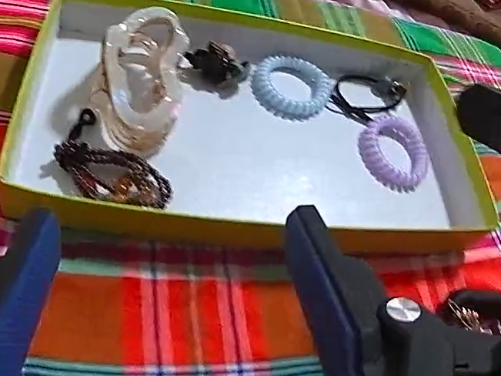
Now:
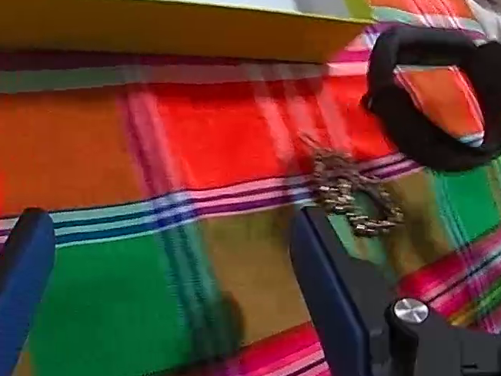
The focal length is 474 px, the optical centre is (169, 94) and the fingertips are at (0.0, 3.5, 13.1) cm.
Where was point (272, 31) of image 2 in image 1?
[432, 240]
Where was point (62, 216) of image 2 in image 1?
[302, 361]
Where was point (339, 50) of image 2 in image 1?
[472, 243]
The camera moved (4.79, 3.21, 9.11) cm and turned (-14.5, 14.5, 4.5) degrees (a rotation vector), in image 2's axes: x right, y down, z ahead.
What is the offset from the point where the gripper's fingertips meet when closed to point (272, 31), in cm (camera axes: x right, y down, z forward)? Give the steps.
In image 1: (432, 240)
Lens distortion: too large to triangulate
Estimated depth ≈ 17.5 cm
Right of the camera = (x - centre x) × depth / focal length = (272 - 169) × 17.5 / 474 = 3.8 cm
Down from the camera = (y - centre y) × depth / focal length = (31 - 94) × 17.5 / 474 = -2.3 cm
From the fingertips = (right, down, depth) - fingertips = (3.8, -2.3, 17.5) - (0.0, 3.5, 13.1) = (3.8, -5.8, 4.4) cm
Between the fingers? no
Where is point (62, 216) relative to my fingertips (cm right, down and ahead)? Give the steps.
In image 1: (302, 361)
Lens distortion: too large to triangulate
Estimated depth ≈ 13.5 cm
Right of the camera ≈ -3.2 cm
Down from the camera ≈ 3.6 cm
From the fingertips = (right, down, depth) - fingertips = (-3.2, 3.6, 13.5) - (0.0, 3.5, 13.1) = (-3.2, 0.1, 0.4) cm
Between the fingers? maybe
